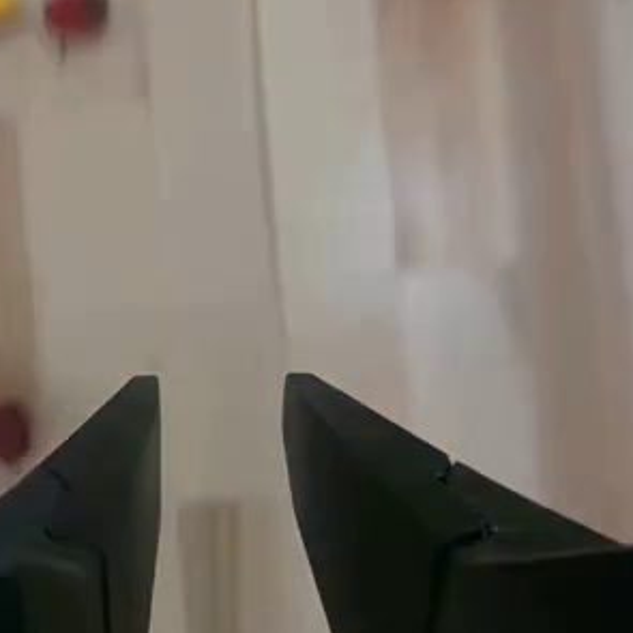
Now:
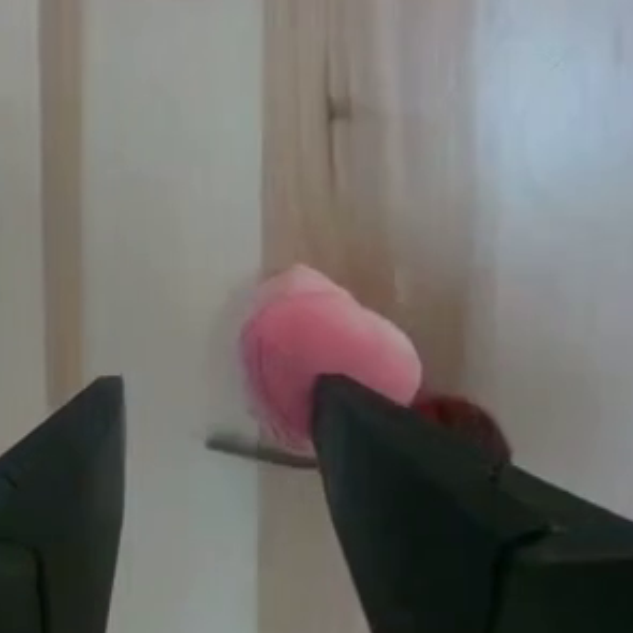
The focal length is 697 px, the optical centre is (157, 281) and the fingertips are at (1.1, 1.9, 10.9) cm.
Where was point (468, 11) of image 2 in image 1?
[24, 220]
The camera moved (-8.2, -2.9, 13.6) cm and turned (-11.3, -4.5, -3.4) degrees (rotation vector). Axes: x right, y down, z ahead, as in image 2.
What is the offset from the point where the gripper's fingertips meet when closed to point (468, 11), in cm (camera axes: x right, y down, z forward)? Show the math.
Match in image 1: (24, 220)
Lens distortion: small
With the camera's turn undone = (24, 220) rotated by (11.3, 4.5, 3.4) degrees = (84, 72)
Disparity in x = 84 − 468 = -384 px
Pixels from centre = 84 − 157 = -73 px
Depth = (focal length × move right − pixels from centre × move ahead) / disparity = (697 × (-8.2) − (-73) × 13.6) / (-384) = (-5715.4 − (-992.8)) / (-384) = -4722.6 / (-384) = 12.3 cm
Right of the camera = (x − centre x) × depth / focal length = (468 − 157) × 12.3 / 697 = 5.5 cm
Down from the camera = (y − centre y) × depth / focal length = (11 − 281) × 12.3 / 697 = -4.8 cm
From the fingertips = (right, down, depth) − fingertips = (5.5, -4.8, 12.3) − (1.1, 1.9, 10.9) = (4.4, -6.7, 1.4) cm
Is that point where the fingertips would close? no
